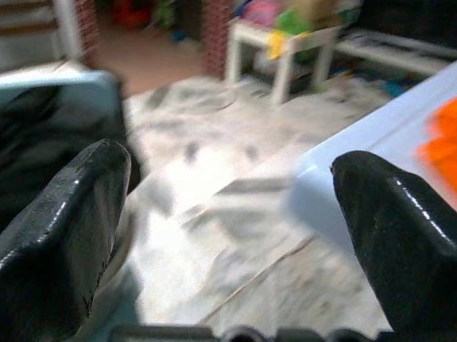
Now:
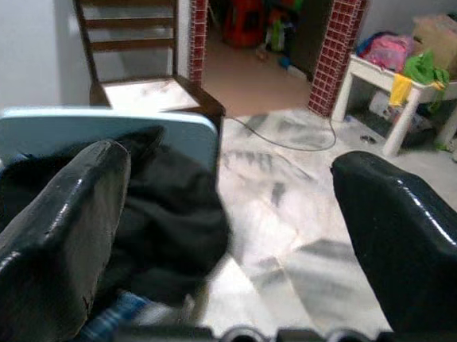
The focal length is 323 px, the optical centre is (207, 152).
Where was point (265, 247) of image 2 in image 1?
[188, 197]
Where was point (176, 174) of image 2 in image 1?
[83, 115]
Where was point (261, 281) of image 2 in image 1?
[191, 225]
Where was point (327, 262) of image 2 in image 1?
[243, 197]
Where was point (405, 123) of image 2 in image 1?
[286, 73]
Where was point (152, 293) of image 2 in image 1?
hidden
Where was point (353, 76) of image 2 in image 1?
[237, 38]
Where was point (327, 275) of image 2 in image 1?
[244, 207]
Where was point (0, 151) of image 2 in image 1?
out of view
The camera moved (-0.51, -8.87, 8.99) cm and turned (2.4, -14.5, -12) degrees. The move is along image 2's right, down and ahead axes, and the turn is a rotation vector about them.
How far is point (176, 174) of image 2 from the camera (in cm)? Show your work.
In image 1: (83, 115)
Lens distortion: small
Without the rotation = (83, 115) rotated by (-2.4, 14.5, 12) degrees = (178, 115)
Disparity in y = 115 − 174 = -59 px
Pixels from centre = 115 − 152 = -37 px
Depth = (focal length × move down − pixels from centre × move ahead) ÷ disparity = (323 × (-8.87) − (-37) × 8.99) ÷ (-59) = (-2865.01 − (-332.63)) ÷ (-59) = -2532.38 ÷ (-59) = 42.9 cm
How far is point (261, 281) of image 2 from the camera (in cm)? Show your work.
In image 1: (191, 225)
Lens distortion: small
Without the rotation = (191, 225) rotated by (-2.4, 14.5, 12) degrees = (256, 244)
Disparity in y = 244 − 281 = -37 px
Pixels from centre = 244 − 152 = 92 px
Depth = (focal length × move down − pixels from centre × move ahead) ÷ disparity = (323 × (-8.87) − 92 × 8.99) ÷ (-37) = (-2865.01 − 827.08) ÷ (-37) = -3692.09 ÷ (-37) = 99.8 cm
